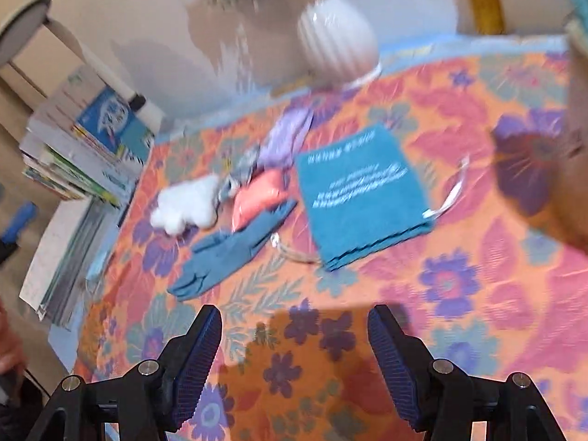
Q1. When the white ribbed vase is spotted before the blue glove during a straight side-to-side glance across the photo, toward which side, right or left, is the glance moving?
A1. Left.

Q2. If someone who confuses left with right were asked to point at the object on the right here, which would they point at, the white ribbed vase or the blue glove?
A2. The blue glove.

Q3. If pixels are streamed from the bottom row upward, does the coral pouch arrive before the white ribbed vase?
A3. Yes.

Q4. If the photo were rotated 90 degrees clockwise, which would be further left: the white ribbed vase or the blue glove?
A4. The blue glove.

